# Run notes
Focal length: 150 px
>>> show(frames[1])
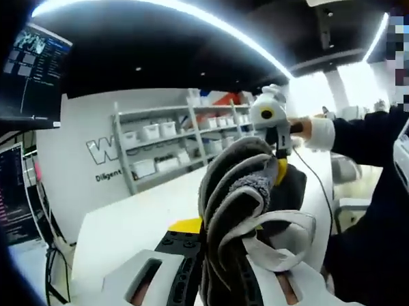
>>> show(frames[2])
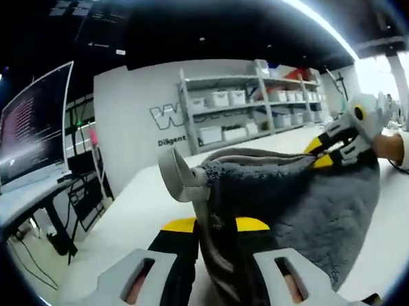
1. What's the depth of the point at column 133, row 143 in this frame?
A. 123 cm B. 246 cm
B. 246 cm
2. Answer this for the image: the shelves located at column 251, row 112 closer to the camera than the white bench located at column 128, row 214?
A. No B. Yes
A. No
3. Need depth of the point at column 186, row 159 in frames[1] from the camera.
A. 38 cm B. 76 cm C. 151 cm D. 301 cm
D. 301 cm
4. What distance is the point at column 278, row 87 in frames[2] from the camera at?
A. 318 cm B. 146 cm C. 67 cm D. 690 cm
A. 318 cm
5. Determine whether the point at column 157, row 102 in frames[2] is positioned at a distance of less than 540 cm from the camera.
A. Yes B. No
A. Yes
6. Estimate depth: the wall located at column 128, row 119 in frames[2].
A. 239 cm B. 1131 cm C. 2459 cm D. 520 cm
A. 239 cm
